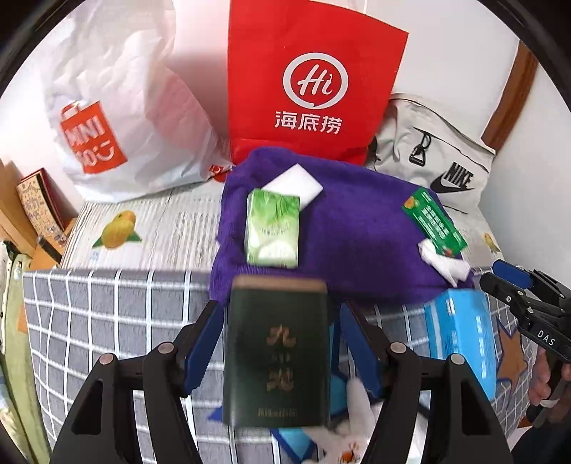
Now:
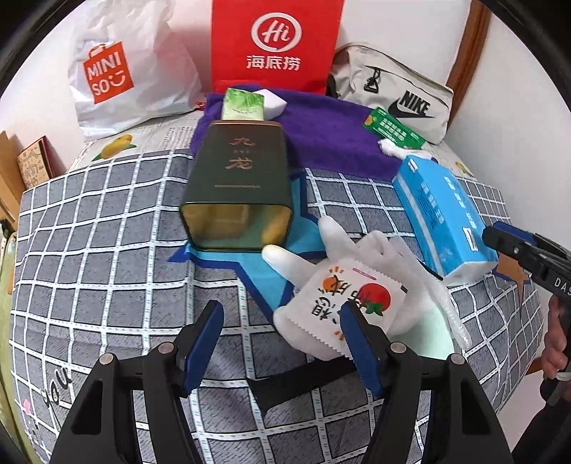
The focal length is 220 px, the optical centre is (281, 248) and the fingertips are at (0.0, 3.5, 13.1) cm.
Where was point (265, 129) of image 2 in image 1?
[305, 299]
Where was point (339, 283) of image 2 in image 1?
[354, 456]
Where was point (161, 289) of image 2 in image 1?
[204, 441]
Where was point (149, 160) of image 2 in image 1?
[162, 290]
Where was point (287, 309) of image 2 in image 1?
[310, 462]
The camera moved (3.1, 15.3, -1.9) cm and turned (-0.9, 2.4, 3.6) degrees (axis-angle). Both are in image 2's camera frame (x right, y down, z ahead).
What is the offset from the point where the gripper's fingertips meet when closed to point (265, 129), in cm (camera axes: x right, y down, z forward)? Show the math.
Match in image 1: (305, 299)
Lens distortion: too large to triangulate
Estimated depth ≈ 18.7 cm
Right of the camera ≈ -1.5 cm
Down from the camera ≈ -11.3 cm
Offset = (right, down, depth) - fingertips = (-1.5, -11.3, 18.7) - (0.0, 3.5, 13.1) = (-1.5, -14.8, 5.6) cm
Would closing now pinch that exact spot? no
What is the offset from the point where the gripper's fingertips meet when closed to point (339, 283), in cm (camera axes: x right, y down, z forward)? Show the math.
Match in image 1: (354, 456)
Lens distortion: too large to triangulate
Estimated depth ≈ 14.2 cm
Right of the camera ≈ 3.9 cm
Down from the camera ≈ 2.4 cm
Offset = (right, down, depth) - fingertips = (3.9, 2.4, 14.2) - (0.0, 3.5, 13.1) = (3.9, -1.1, 1.1) cm
Would closing now pinch that exact spot? maybe
